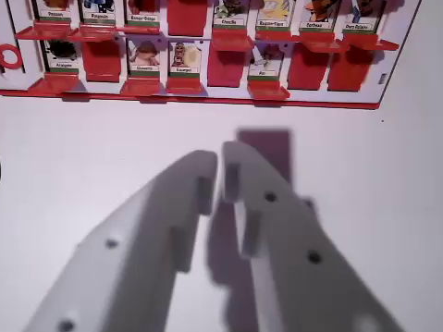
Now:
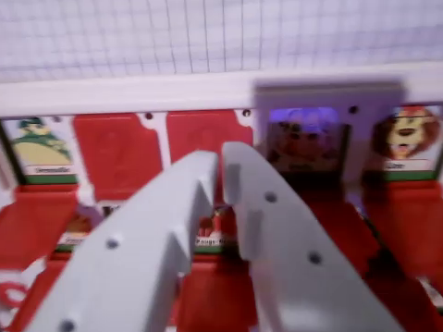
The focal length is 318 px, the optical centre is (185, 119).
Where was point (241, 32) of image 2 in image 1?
out of view
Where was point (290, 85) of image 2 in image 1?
out of view
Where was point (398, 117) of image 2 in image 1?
out of view
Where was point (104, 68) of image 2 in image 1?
out of view
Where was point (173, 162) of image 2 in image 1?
out of view
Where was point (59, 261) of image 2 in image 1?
[44, 25]
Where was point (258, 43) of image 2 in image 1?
out of view
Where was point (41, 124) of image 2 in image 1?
out of view
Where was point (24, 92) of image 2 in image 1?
out of view
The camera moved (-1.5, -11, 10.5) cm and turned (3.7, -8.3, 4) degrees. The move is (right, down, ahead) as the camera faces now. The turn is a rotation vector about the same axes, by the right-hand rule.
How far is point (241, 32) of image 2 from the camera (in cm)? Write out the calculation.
Match in image 1: out of view, so can't triangulate
Estimated depth ≈ 9.0 cm
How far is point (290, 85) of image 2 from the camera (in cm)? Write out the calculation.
Match in image 1: out of view, so can't triangulate
Estimated depth ≈ 9.5 cm
